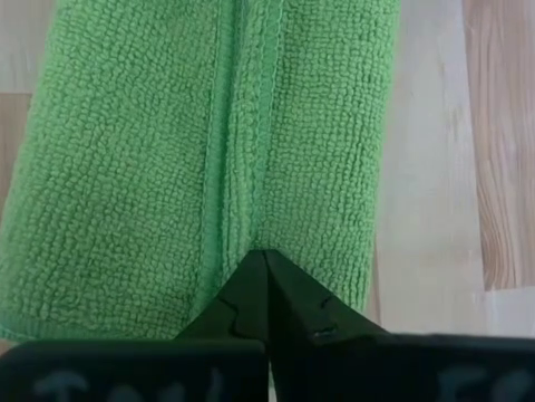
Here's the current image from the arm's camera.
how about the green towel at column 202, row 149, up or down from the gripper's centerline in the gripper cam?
Up.
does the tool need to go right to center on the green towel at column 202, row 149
No.
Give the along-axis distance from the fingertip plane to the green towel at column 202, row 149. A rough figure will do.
About 11 mm.
